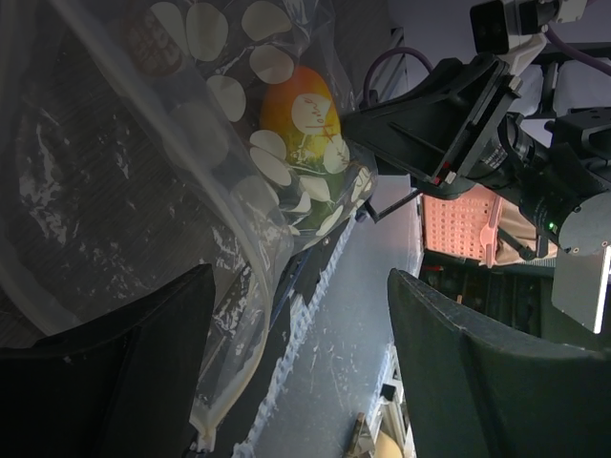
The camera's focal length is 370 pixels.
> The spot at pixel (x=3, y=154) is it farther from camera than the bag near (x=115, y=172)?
Nope.
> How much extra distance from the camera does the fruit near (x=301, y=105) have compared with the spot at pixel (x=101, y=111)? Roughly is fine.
~8 centimetres.
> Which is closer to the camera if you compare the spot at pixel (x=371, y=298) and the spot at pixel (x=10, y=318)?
The spot at pixel (x=10, y=318).
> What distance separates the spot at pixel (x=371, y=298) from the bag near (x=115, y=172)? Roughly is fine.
~48 centimetres.
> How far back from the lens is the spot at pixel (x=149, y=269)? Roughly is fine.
~20 centimetres.
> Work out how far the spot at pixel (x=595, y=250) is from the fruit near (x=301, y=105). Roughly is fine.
~24 centimetres.
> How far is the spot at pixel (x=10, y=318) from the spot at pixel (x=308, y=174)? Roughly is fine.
~18 centimetres.
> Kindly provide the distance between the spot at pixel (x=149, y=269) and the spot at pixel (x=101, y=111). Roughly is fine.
~8 centimetres.
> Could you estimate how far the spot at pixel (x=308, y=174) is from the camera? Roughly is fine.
~26 centimetres.
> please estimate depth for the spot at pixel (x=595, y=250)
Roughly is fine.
~28 centimetres.
